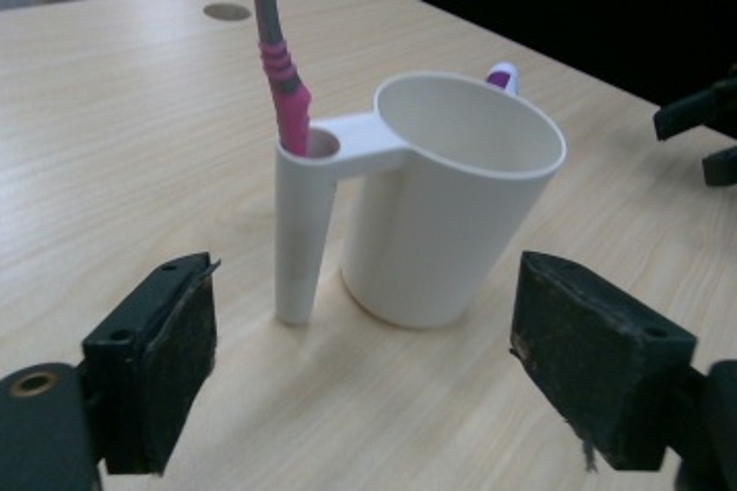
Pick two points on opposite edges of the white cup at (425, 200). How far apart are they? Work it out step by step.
Actual span ≈ 9.8 cm
Endpoints: (275, 200), (537, 200)
Apparent span = 537 − 275 = 262 px
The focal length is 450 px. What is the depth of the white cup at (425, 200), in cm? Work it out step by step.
Depth = focal length × actual span / apparent span = 450 × 9.8 / 262 = 16.8 cm
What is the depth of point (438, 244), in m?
0.18
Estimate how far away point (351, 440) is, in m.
0.18
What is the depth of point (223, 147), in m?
0.30
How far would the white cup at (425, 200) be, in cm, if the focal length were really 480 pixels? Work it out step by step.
Depth = focal length × actual span / apparent span = 480 × 9.8 / 262 = 18.0 cm
